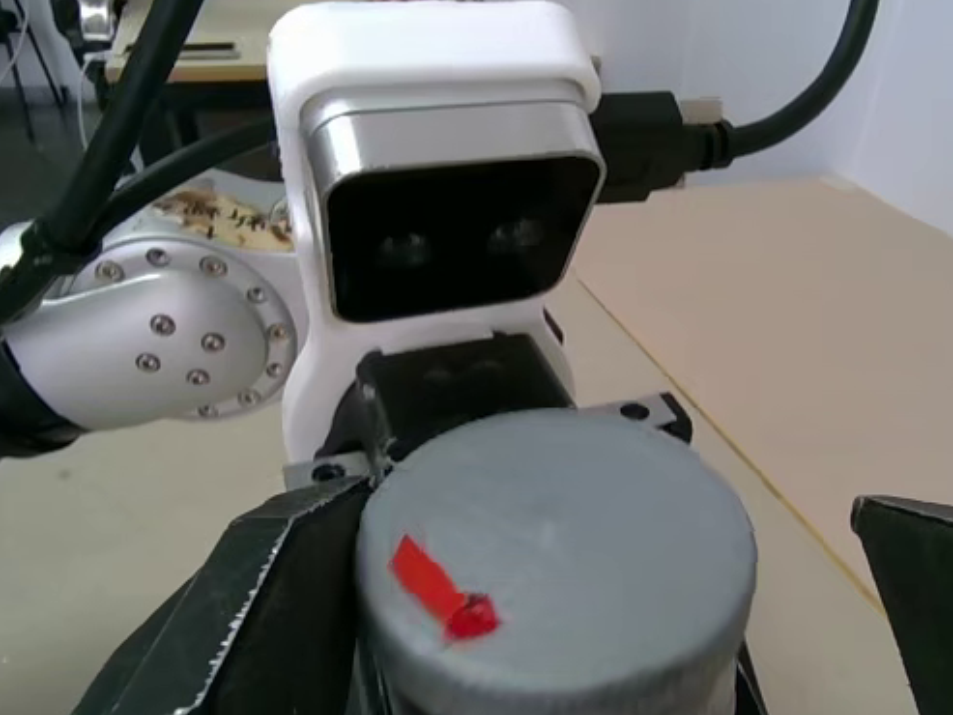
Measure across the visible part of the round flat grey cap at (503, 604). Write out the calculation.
Actual span ≈ 4.2 cm
Opposite edges: (357, 580), (741, 645)
Span in the image = √((741 − 357)² + (645 − 580)²) = 389 px
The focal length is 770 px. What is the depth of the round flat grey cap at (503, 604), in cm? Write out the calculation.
Depth = focal length × actual span / span in the image = 770 × 4.2 / 389 = 8.3 cm
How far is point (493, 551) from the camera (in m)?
0.085
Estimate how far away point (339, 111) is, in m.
0.102
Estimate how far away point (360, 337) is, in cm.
14.1
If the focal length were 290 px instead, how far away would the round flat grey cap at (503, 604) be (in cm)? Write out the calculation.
Depth = focal length × actual span / span in the image = 290 × 4.2 / 389 = 3.1 cm
